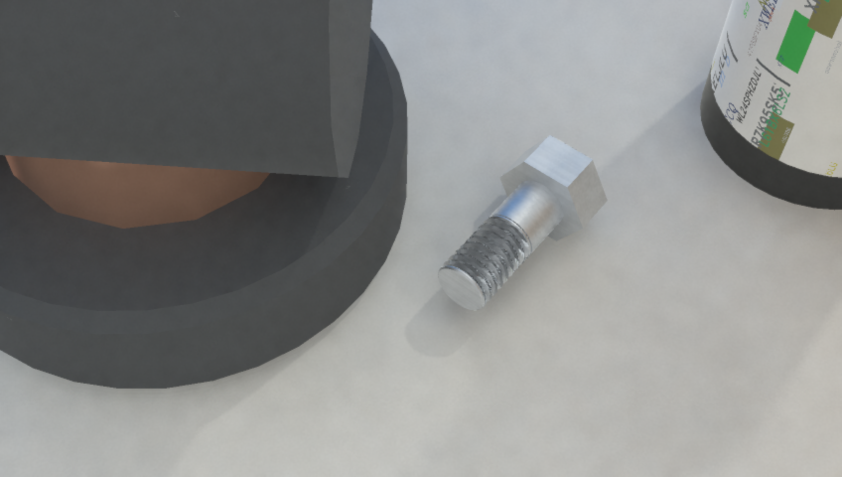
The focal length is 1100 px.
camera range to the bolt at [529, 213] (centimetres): 30.0
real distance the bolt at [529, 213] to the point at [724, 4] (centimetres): 13.3
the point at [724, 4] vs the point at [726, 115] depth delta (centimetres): 5.3
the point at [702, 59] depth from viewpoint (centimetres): 36.5
